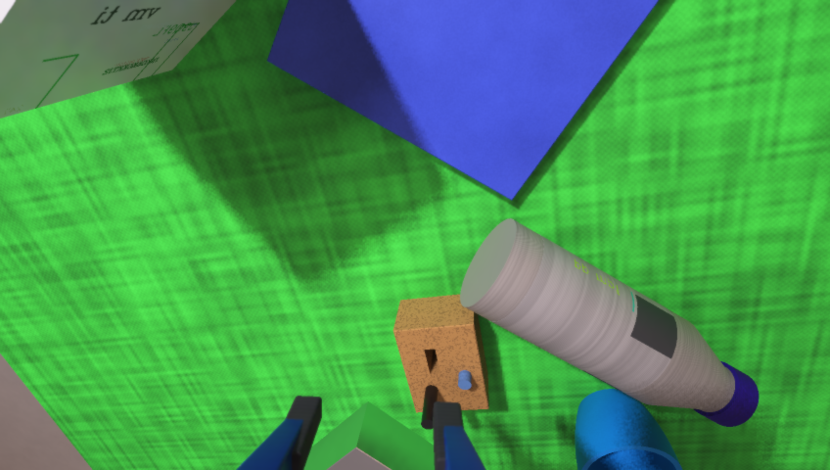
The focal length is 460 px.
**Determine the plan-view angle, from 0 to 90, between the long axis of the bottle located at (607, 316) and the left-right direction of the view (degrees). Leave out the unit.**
29

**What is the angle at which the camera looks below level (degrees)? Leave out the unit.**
61

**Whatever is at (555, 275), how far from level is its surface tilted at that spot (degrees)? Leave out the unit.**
50

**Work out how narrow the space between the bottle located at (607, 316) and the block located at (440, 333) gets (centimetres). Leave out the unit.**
0.9

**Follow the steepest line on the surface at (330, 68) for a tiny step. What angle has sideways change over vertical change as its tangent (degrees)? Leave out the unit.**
90

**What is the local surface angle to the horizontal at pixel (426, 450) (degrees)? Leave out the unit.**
90

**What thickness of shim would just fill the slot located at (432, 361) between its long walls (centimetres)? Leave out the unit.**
0.6

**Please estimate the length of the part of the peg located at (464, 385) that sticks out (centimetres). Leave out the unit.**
0.7

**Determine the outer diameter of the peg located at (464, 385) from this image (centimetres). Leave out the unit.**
0.7

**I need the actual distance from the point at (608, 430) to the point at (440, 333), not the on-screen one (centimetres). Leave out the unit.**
10.7

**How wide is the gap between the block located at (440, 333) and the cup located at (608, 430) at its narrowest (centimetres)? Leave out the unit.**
5.5

